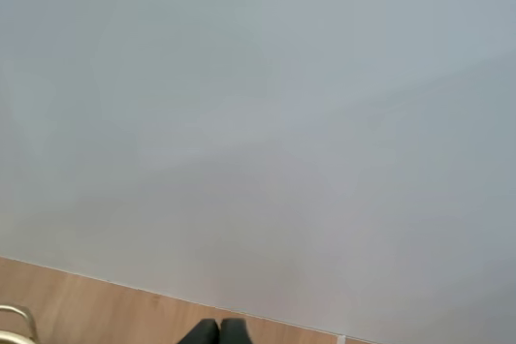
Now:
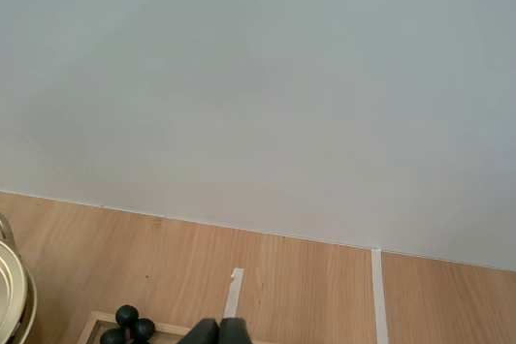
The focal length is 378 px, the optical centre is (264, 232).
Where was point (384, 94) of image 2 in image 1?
[348, 246]
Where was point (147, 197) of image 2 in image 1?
[149, 280]
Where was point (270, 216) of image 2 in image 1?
[252, 305]
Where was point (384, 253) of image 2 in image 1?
[348, 339]
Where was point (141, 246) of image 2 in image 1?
[140, 323]
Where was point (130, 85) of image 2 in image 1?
[142, 215]
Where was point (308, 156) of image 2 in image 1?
[286, 273]
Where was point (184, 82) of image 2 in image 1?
[187, 219]
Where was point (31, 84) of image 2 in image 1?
[59, 203]
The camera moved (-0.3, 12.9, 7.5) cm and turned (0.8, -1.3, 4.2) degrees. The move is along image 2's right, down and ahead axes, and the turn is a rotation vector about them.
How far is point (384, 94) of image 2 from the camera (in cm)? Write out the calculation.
In image 1: (348, 246)
Lens distortion: small
With the camera's turn undone = (348, 246) rotated by (-0.8, 1.3, -4.2) degrees = (358, 245)
Shift in y = 245 - 94 = 151 px
Pixels from centre = 245 - 232 = 13 px
Depth = (focal length · move down - pixels from centre · move ahead) / shift = (378 · 12.9 - 13 · 7.5) / 151 = (4876.2 - 97.5) / 151 = 4778.7 / 151 = 31.6 cm
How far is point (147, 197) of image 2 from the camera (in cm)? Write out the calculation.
In image 1: (149, 280)
Lens distortion: small
With the camera's turn undone = (149, 280) rotated by (-0.8, 1.3, -4.2) degrees = (162, 293)
Shift in y = 293 - 197 = 96 px
Pixels from centre = 293 - 232 = 61 px
Depth = (focal length · move down - pixels from centre · move ahead) / shift = (378 · 12.9 - 61 · 7.5) / 96 = (4876.2 - 457.5) / 96 = 4418.7 / 96 = 46.0 cm
